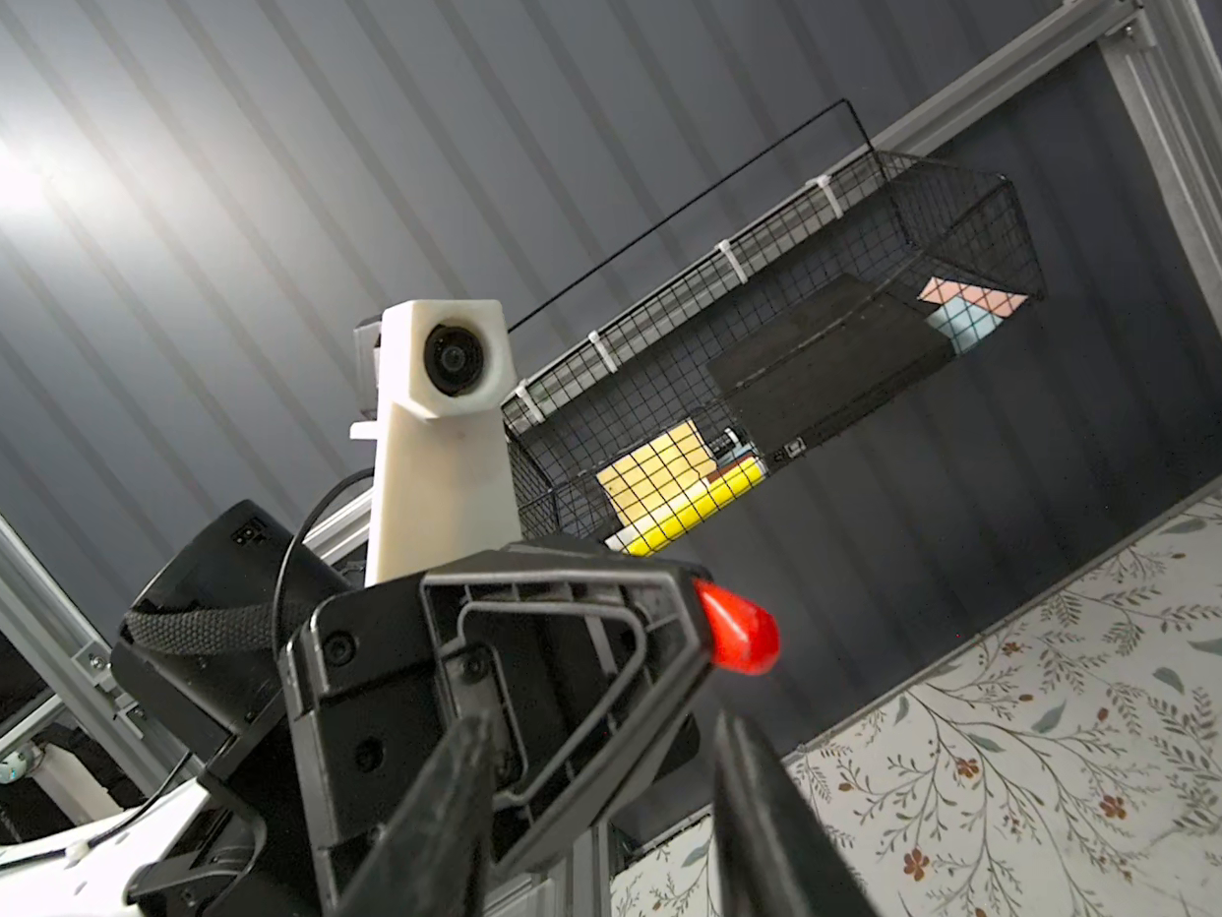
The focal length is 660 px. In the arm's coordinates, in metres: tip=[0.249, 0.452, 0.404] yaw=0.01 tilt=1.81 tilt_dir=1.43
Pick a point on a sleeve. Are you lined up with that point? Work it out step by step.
Sleeve: pixel (739, 629)
Where the gripper would land if lowered vertically: below the image
Offset right in the image ≈ 0.022 m
Offset up in the image ≈ 0.016 m
Image right, in the arm's axes = (cos(yaw), sin(yaw)) = (cos(0.01), sin(0.01)) = (1.000, 0.010)
Image up, in the arm's axes = (-sin(yaw), cos(yaw)) = (-0.010, 1.000)
Move = offset right × image right + offset up × image up = 0.022 × (1.000, 0.010) + 0.016 × (-0.010, 1.000) = (0.022, 0.016) m
Goal = tip + move = (0.249, 0.452) + (0.022, 0.016) = (0.271, 0.468) m
Distance to move = √(0.022² + 0.016²) = 0.027 m
Lined up (within 0.02 m)? 0.027 ≥ 0.02, so no
